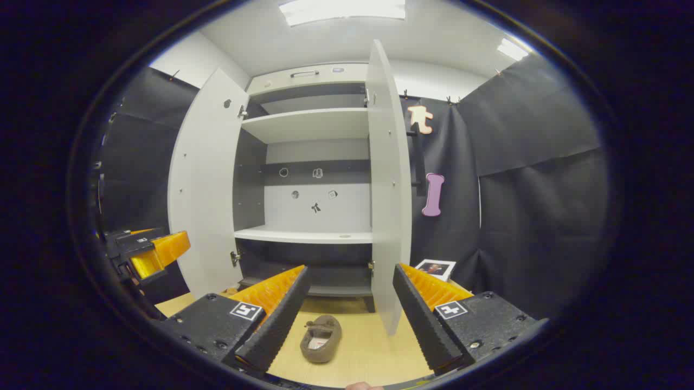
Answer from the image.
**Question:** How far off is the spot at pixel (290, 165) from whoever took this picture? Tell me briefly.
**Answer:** The estimated depth of the spot at pixel (290, 165) from the camera is 77.6 cm.

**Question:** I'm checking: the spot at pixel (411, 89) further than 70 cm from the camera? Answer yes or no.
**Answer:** Yes.

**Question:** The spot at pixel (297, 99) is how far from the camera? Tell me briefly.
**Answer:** The spot at pixel (297, 99) has a depth from the camera of 62.6 cm.

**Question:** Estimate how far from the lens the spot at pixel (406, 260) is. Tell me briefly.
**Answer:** In camera coordinates, the spot at pixel (406, 260) has a depth of 21.6 cm.

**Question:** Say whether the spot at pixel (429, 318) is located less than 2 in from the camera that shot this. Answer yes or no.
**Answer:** No.

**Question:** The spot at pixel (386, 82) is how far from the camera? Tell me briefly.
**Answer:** In camera coordinates, the spot at pixel (386, 82) has a depth of 24.3 cm.

